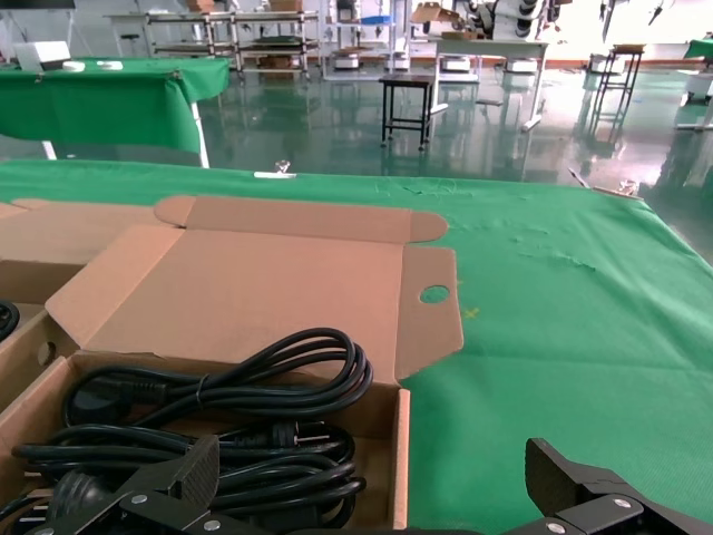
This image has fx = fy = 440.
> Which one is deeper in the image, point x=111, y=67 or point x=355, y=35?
point x=355, y=35
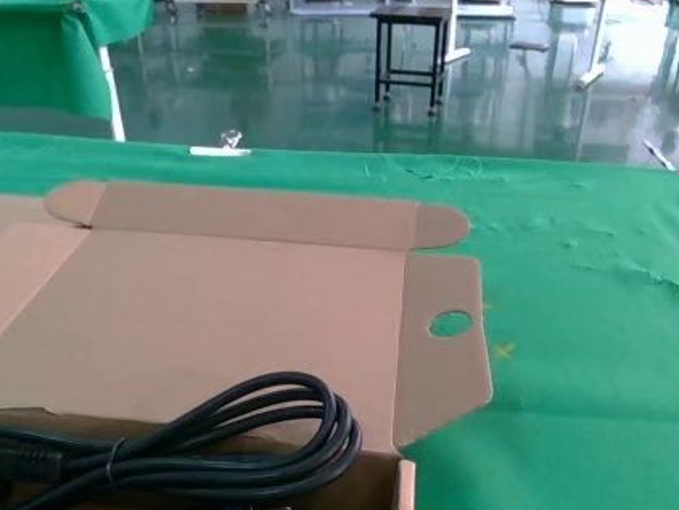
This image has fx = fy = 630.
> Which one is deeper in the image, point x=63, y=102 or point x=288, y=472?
point x=63, y=102
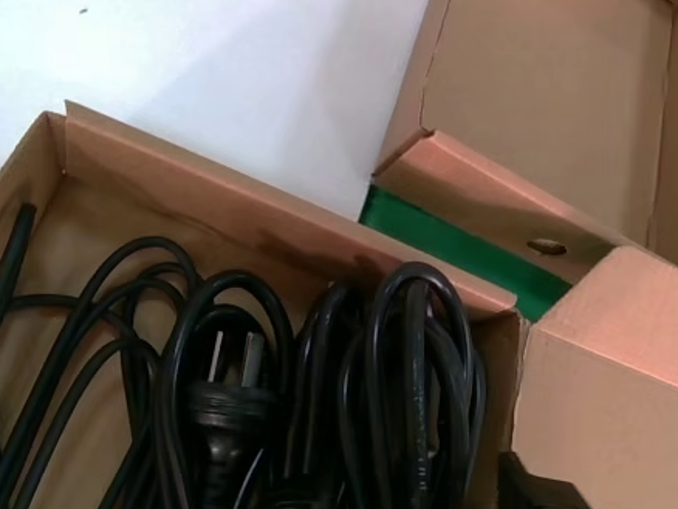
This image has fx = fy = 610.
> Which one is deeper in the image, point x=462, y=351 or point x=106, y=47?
point x=106, y=47
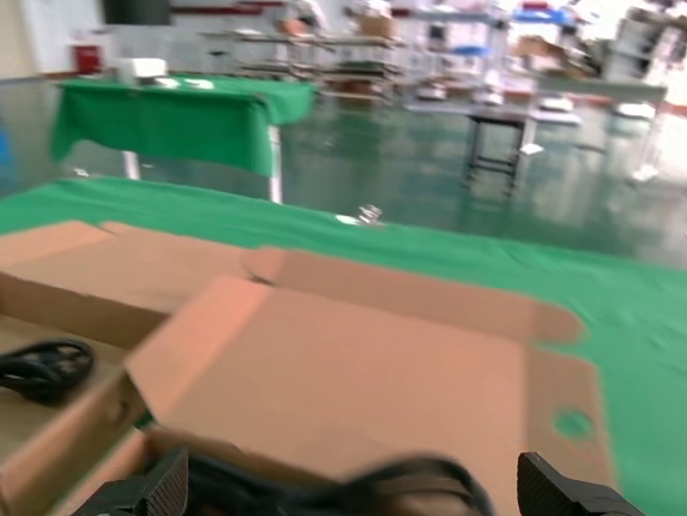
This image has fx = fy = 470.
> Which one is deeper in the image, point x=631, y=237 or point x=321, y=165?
point x=321, y=165
